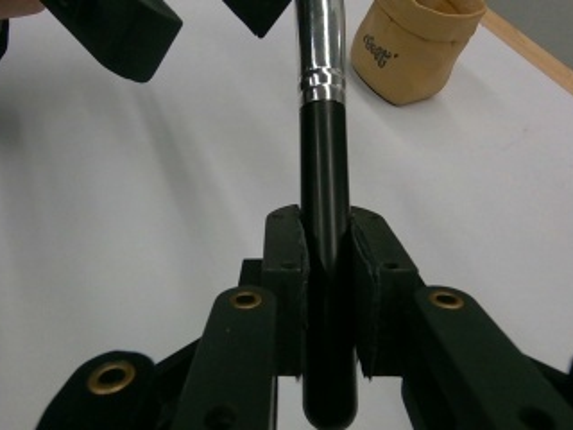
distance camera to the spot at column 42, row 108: 25.1 centimeters
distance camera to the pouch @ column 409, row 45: 27.9 centimeters
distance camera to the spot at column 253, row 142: 26.4 centimeters
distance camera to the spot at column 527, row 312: 22.0 centimeters
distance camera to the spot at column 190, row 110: 27.3 centimeters
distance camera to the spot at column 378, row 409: 17.6 centimeters
